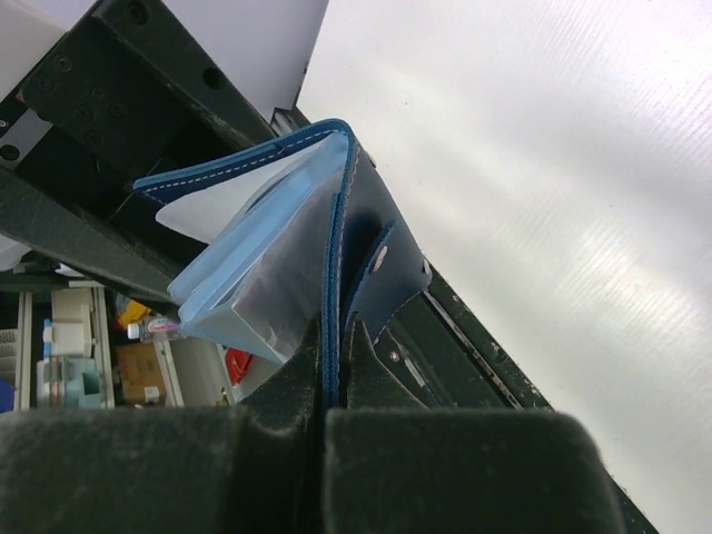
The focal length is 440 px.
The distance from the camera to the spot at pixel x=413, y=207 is 46.5 cm.
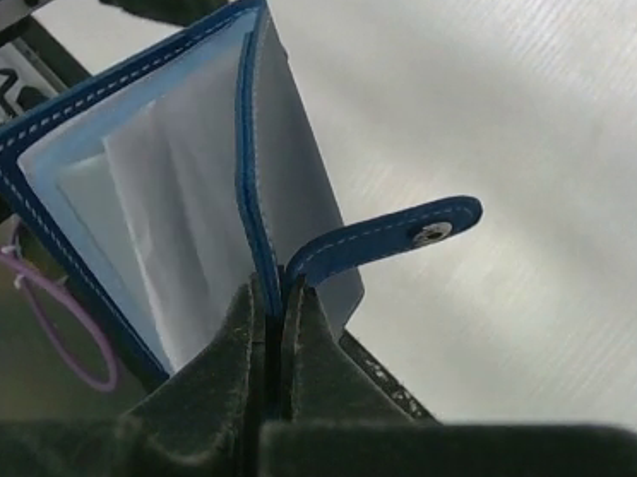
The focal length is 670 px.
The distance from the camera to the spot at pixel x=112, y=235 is 14.4 cm.
